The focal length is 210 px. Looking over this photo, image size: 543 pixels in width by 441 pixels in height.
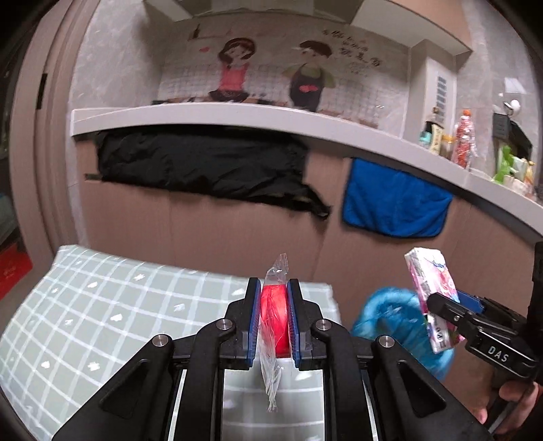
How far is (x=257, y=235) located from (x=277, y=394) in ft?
1.343

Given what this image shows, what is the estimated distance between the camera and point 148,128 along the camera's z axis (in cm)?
45.4

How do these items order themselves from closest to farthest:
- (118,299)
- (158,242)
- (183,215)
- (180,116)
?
1. (118,299)
2. (180,116)
3. (183,215)
4. (158,242)

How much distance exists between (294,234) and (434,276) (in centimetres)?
40.7

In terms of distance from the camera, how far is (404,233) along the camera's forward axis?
49.9 cm

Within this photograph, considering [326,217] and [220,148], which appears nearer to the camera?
[220,148]

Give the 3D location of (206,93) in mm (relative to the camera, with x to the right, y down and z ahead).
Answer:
(-347, -718, 896)

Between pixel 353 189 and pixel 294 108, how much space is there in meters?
0.666

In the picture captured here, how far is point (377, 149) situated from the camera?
0.415m

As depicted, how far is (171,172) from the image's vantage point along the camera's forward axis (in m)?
0.488

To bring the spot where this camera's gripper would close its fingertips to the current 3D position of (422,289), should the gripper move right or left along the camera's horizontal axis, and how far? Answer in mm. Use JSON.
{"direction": "right", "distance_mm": 143}

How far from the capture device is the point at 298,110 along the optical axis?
0.403m

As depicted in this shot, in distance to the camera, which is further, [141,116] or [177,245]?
[177,245]

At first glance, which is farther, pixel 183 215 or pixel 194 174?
pixel 183 215

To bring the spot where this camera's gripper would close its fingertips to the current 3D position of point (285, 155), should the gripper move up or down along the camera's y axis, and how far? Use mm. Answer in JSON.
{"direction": "up", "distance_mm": 206}

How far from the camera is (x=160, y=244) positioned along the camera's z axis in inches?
24.09

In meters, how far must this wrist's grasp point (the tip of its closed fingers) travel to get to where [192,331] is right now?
0.212

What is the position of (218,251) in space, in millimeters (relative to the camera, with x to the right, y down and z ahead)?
(-158, 63, 595)

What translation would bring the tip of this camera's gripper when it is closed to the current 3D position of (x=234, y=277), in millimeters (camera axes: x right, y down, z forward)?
(-71, 57, 253)

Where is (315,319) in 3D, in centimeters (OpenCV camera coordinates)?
(1.8, 3.7, 7.9)

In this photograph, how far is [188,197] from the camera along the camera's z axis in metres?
0.536

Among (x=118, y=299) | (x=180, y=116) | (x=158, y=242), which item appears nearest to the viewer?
(x=118, y=299)

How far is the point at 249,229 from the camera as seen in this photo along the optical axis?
21.87 inches

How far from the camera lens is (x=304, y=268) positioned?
0.589 meters

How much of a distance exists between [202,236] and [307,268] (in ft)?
1.040

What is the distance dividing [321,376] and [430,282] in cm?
18.7

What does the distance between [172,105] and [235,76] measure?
65.2 cm
